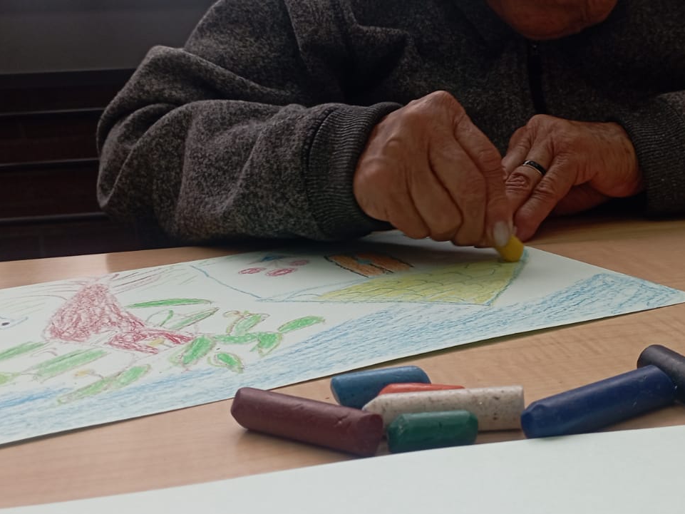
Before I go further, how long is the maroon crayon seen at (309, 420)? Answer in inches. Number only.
2.5
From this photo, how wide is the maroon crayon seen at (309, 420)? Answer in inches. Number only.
0.7
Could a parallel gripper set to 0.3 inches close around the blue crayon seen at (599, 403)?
nope
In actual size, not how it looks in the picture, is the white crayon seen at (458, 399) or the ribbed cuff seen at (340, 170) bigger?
ribbed cuff
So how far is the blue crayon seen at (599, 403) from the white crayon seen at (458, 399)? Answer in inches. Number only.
2.3
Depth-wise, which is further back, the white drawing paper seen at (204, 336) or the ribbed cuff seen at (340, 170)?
ribbed cuff
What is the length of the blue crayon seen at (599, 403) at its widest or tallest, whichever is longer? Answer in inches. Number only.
2.6
